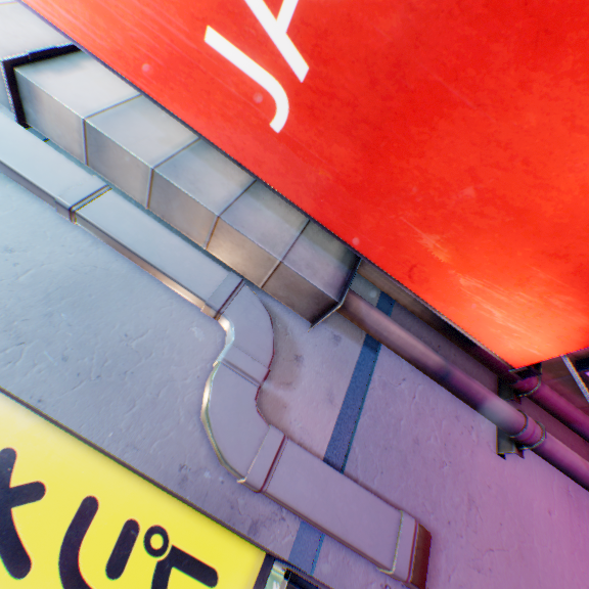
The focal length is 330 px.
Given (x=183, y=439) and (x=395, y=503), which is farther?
(x=395, y=503)

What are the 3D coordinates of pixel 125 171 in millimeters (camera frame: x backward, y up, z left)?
(-2193, 834, 1139)

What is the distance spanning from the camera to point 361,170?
1.78 metres

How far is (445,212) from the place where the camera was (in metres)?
1.75

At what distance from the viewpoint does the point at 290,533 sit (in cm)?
191

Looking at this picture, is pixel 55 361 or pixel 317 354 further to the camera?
pixel 317 354

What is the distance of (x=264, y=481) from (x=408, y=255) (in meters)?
1.55

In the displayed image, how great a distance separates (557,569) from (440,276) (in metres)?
2.56

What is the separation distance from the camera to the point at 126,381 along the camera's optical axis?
1893 mm

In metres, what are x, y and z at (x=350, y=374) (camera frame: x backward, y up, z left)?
(-2.57, -0.62, -0.44)

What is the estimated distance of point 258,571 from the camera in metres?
2.07

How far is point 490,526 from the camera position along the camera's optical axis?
250cm

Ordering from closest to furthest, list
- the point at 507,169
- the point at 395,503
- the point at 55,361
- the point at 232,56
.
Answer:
the point at 507,169 → the point at 232,56 → the point at 55,361 → the point at 395,503

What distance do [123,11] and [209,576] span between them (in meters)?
3.17

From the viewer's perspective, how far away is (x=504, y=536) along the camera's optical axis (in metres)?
2.51

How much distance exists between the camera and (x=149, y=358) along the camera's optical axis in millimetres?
2001

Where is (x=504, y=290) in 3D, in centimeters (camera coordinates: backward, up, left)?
(-194, 2, -126)

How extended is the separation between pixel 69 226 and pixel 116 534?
1850 mm

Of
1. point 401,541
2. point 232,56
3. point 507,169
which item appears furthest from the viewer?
point 401,541

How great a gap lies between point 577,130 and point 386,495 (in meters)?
2.30

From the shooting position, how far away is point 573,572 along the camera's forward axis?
2.63 m

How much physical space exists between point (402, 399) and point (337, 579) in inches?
49.3

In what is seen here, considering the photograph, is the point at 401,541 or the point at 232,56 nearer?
the point at 232,56
